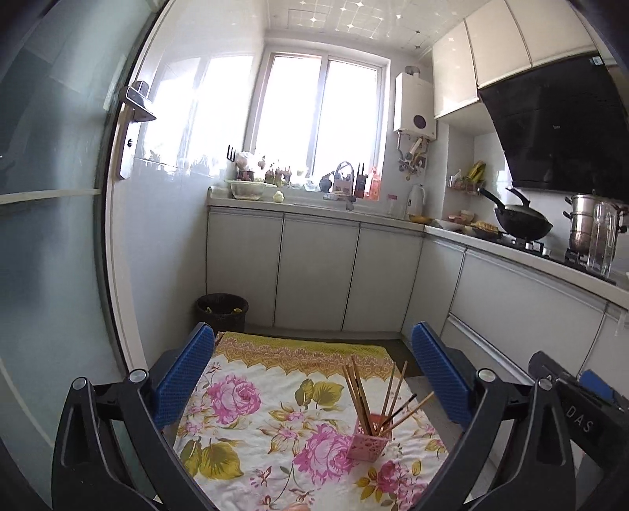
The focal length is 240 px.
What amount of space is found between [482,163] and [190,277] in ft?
6.500

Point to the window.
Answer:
(319,118)

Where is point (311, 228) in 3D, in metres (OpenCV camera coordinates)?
(-0.016, -0.148, 1.248)

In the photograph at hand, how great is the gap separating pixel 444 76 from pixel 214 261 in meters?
1.961

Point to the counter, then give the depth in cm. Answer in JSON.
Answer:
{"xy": [315, 208], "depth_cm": 121.4}

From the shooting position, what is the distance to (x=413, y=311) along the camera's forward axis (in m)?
1.355

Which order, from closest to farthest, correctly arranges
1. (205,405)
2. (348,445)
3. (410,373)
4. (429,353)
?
1. (429,353)
2. (348,445)
3. (205,405)
4. (410,373)

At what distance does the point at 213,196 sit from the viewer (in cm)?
115.9

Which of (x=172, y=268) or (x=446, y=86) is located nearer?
(x=172, y=268)

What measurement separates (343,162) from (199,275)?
4.214 ft

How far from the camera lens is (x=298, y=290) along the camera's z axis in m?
1.319

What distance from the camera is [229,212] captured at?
3.868 feet

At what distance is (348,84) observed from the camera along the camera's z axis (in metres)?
1.697

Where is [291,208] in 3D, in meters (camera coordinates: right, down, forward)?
(-0.119, -0.245, 1.203)

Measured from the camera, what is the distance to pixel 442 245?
3.724 feet

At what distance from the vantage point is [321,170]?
183.3 centimetres

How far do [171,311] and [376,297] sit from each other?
3.579 ft

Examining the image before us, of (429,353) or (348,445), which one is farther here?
(348,445)

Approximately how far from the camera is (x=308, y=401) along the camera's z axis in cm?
56.7
